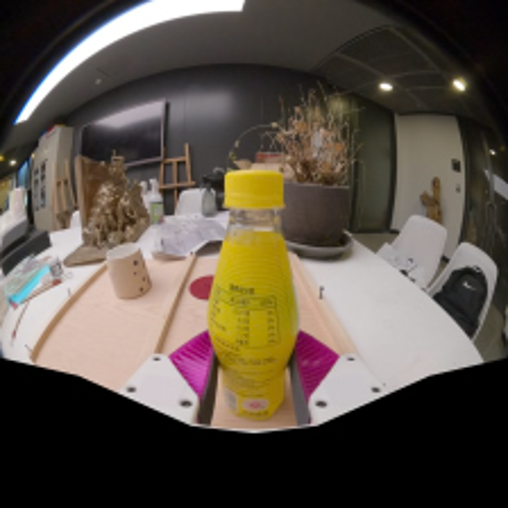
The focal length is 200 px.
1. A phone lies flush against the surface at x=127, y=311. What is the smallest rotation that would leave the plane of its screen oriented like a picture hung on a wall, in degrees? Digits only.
90
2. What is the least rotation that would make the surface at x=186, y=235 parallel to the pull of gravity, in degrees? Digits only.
86
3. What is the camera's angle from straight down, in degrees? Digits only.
67
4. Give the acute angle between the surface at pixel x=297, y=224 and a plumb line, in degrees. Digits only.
5
